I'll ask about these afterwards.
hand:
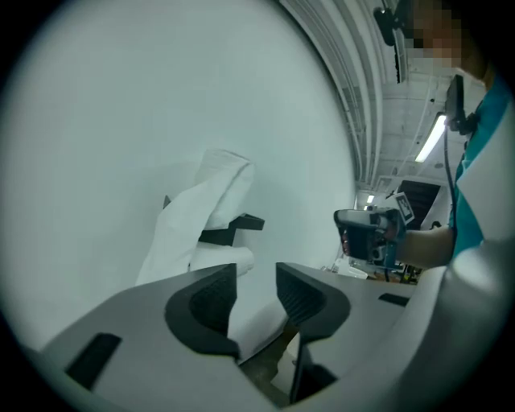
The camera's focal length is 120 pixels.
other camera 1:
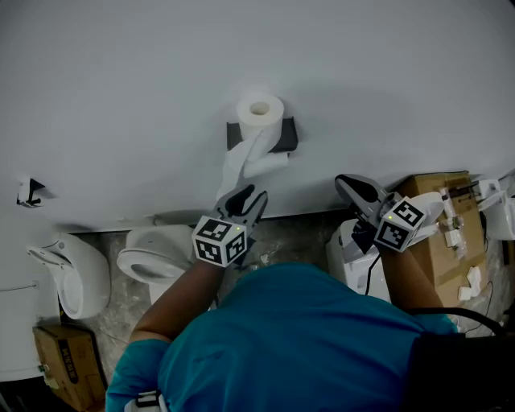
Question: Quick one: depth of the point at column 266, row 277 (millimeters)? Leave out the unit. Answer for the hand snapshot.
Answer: 423

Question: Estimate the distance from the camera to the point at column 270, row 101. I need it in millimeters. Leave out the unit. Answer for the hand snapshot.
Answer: 319

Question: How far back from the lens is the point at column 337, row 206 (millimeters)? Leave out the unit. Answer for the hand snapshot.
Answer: 1179

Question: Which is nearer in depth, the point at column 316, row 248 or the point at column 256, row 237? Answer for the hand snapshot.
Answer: point at column 256, row 237

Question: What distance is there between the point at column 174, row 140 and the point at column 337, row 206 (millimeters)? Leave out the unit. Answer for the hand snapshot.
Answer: 1432

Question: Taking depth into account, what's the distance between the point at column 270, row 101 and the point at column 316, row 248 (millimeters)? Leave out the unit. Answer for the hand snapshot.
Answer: 958

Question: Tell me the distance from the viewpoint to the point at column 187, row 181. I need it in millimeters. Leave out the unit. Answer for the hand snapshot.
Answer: 202

